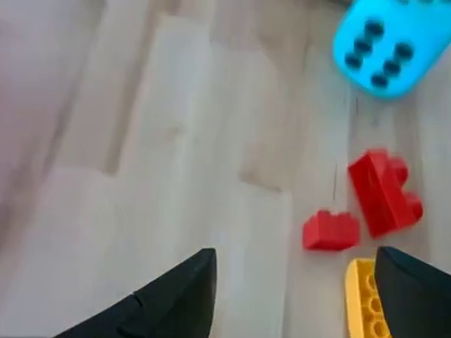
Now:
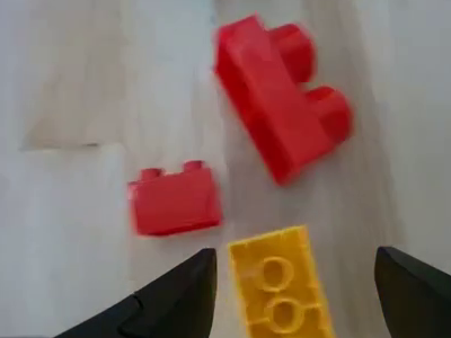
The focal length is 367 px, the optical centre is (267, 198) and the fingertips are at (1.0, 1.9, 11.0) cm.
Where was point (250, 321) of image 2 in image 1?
[361, 305]
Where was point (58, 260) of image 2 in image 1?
[250, 250]
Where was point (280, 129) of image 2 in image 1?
[392, 206]
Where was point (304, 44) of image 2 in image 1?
[404, 168]
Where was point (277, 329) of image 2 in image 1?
[373, 312]
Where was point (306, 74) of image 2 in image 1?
[402, 183]
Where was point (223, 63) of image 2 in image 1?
[357, 166]
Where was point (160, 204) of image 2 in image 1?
[329, 230]
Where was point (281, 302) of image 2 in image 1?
[375, 298]
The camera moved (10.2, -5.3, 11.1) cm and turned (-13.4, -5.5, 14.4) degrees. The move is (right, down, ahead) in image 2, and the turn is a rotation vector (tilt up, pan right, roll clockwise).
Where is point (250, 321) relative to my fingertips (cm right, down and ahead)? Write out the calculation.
Same point in image 1: (361, 305)
Lens distortion: small
Corrected for the turn = (361, 305) rotated by (13.4, 5.5, -14.4) degrees = (409, 188)
Shift in x = 409 - 250 = 159 px
Pixels from centre = 409 - 267 = 142 px
Depth = (focal length · move right - pixels from centre · move ahead) / shift = (367 · 10.2 - 142 · 11.1) / 159 = (3743.4 - 1576.2) / 159 = 2167.2 / 159 = 13.6 cm
Right of the camera = (x - centre x) · depth / focal length = (250 - 267) · 13.6 / 367 = -0.6 cm
Down from the camera = (y - centre y) · depth / focal length = (321 - 198) · 13.6 / 367 = 4.6 cm
From the fingertips = (right, down, depth) - fingertips = (-0.6, 4.6, 13.6) - (1.0, 1.9, 11.0) = (-1.6, 2.7, 2.6) cm
Between the fingers? no
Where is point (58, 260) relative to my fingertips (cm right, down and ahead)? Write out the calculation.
Same point in image 1: (250, 250)
Lens distortion: small
Corrected for the turn = (250, 250) rotated by (13.4, 5.5, -14.4) degrees = (288, 163)
Shift in x = 288 - 58 = 230 px
Pixels from centre = 288 - 267 = 21 px
Depth = (focal length · move right - pixels from centre · move ahead) / shift = (367 · 10.2 - 21 · 11.1) / 230 = (3743.4 - 233.1) / 230 = 3510.3 / 230 = 15.3 cm
Right of the camera = (x - centre x) · depth / focal length = (58 - 267) · 15.3 / 367 = -8.7 cm
Down from the camera = (y - centre y) · depth / focal length = (260 - 198) · 15.3 / 367 = 2.6 cm
From the fingertips = (right, down, depth) - fingertips = (-8.7, 2.6, 15.3) - (1.0, 1.9, 11.0) = (-9.7, 0.7, 4.3) cm
Between the fingers? no
